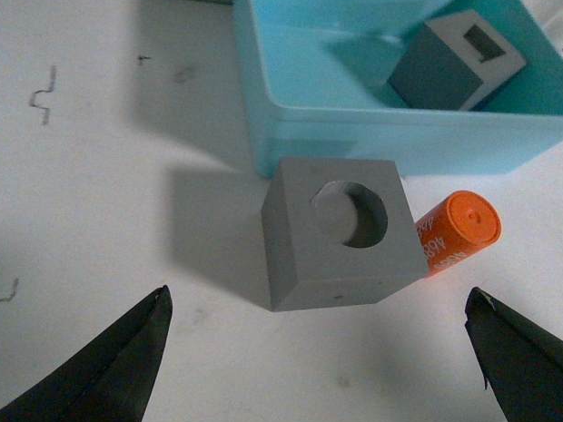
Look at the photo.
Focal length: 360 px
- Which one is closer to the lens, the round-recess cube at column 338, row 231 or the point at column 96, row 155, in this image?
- the round-recess cube at column 338, row 231
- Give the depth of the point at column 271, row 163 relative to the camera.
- approximately 12.1 inches
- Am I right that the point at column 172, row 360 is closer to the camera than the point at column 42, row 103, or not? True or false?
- true
